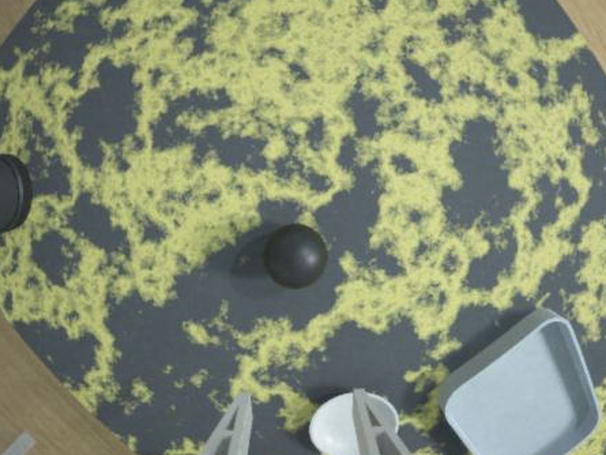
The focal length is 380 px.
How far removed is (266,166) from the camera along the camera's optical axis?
0.347 m

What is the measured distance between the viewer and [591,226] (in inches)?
13.79

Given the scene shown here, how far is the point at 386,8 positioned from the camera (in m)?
0.321

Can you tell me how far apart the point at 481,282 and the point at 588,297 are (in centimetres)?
16.0

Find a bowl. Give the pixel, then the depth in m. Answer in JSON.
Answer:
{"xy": [339, 427], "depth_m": 0.385}

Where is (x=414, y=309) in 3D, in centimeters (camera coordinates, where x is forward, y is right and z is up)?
(36.7, 11.2, -8.2)

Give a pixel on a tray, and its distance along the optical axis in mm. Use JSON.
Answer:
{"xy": [523, 401], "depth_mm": 382}

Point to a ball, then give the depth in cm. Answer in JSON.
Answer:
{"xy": [294, 256], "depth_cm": 30.2}

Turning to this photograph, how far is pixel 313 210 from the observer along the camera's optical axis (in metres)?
0.352

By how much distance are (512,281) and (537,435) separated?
238mm

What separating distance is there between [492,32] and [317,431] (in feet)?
1.505

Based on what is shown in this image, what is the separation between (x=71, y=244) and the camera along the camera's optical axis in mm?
360

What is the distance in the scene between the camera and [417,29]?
324 mm

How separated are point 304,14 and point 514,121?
0.229 meters

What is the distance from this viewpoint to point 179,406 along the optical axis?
1.274 ft

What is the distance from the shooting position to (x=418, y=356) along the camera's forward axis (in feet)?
1.229

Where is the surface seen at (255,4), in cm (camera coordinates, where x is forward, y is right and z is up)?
(32.2, -4.5, 21.2)
